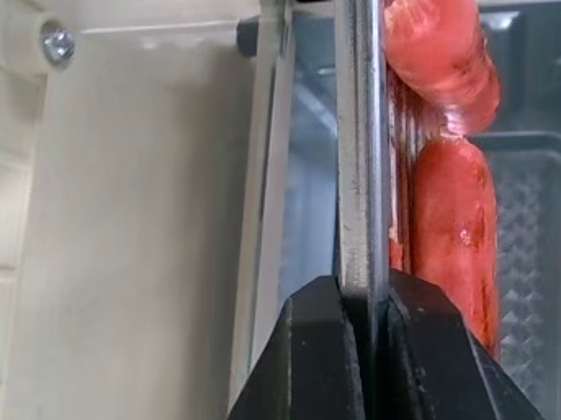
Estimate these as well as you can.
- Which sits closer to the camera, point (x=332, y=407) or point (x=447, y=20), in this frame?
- point (x=332, y=407)
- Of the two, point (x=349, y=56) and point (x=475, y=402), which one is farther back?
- point (x=349, y=56)
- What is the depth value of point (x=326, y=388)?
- approx. 6.4 cm
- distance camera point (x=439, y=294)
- approx. 7.8 cm
